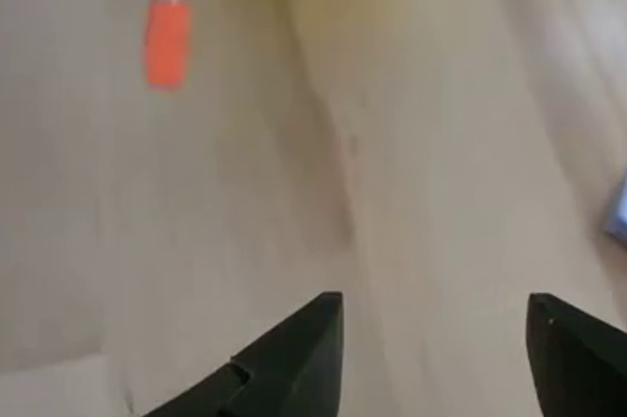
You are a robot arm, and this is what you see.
For the TCP to aim directly at the orange eraser cap, the required in-plane correction is 69 millimeters left and 55 millimeters up.
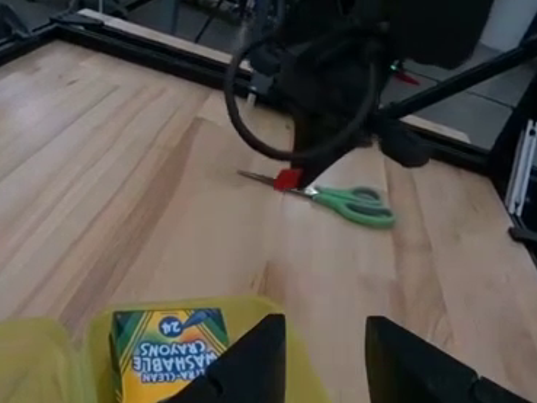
For the TCP to aim directly at the yellow-green crayon box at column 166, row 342, the required in-plane correction is 87 millimeters left and 94 millimeters down.
